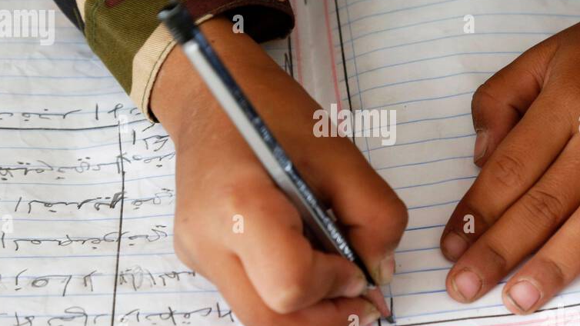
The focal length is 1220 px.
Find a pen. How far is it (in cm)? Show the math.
Position in the image: (265, 141)
Edge pixels: (165, 6), (394, 321)
Apparent size = √((394 − 165)² + (321 − 6)²) = 389 px
Real size ≈ 12.5 cm
Depth = focal length × real size ÷ apparent size = 1220 × 12.5 ÷ 389 = 39.2 cm
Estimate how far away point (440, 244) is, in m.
0.466
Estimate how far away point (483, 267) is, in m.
0.453
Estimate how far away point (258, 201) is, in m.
0.412
